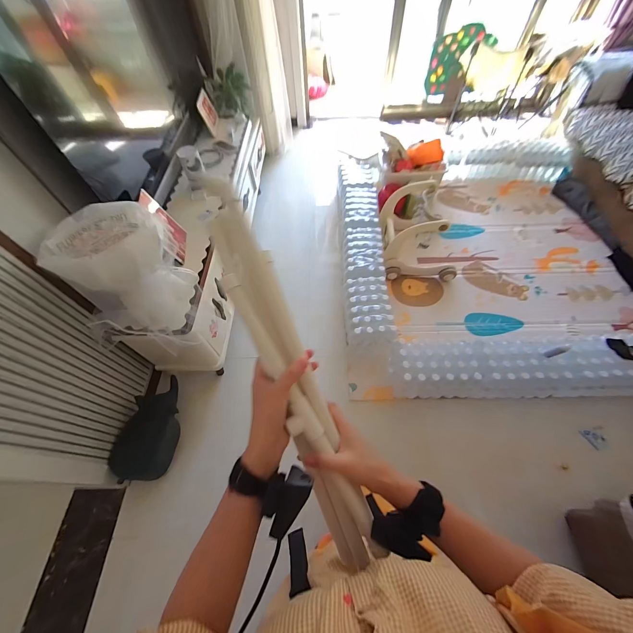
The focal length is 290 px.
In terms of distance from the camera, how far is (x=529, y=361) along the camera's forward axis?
1.209 meters

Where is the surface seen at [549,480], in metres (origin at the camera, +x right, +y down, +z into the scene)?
(1.015, 0.714, 1.254)

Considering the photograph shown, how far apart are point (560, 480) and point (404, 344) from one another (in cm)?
86.1

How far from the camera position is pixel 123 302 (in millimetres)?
1089

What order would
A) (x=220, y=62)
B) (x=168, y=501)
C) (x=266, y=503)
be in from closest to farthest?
1. (x=266, y=503)
2. (x=168, y=501)
3. (x=220, y=62)

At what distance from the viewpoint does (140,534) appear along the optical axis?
1182 millimetres

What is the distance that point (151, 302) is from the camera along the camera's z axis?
1.036m

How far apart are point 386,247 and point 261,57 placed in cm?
155.1

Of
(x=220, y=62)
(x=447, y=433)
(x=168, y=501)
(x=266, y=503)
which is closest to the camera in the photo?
(x=266, y=503)

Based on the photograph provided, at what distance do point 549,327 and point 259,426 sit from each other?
5.855 feet

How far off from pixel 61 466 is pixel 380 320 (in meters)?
1.410

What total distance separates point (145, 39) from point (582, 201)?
9.695ft

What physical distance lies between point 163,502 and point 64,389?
618mm

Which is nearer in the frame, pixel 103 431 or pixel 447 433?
pixel 103 431

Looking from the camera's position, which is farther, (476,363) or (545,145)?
(545,145)

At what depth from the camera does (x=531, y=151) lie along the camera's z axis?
2.017 m

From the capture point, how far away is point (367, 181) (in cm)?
197.2

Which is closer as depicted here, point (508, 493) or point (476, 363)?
point (476, 363)

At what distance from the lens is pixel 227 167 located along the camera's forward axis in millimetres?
1620

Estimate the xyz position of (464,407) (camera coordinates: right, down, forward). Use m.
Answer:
(0.786, 0.484, 1.533)

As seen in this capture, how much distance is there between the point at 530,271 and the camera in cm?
169.1

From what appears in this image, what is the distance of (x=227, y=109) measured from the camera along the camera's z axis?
191.3 centimetres

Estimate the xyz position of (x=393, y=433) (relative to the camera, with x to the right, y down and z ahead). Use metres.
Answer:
(0.500, 0.758, 1.868)
